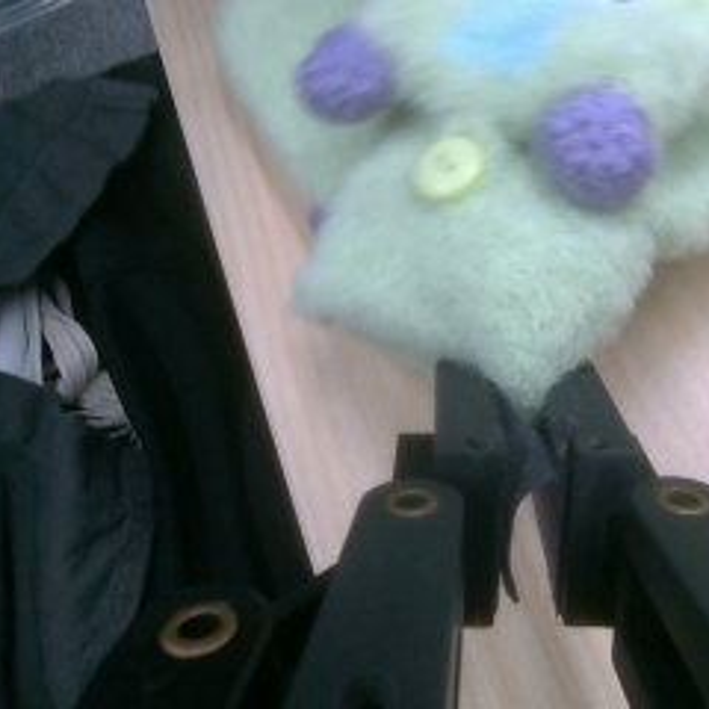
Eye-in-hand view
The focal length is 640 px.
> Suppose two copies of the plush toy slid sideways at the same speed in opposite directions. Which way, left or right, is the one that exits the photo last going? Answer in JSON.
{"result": "left"}
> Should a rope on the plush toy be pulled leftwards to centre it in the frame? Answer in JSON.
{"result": "yes"}
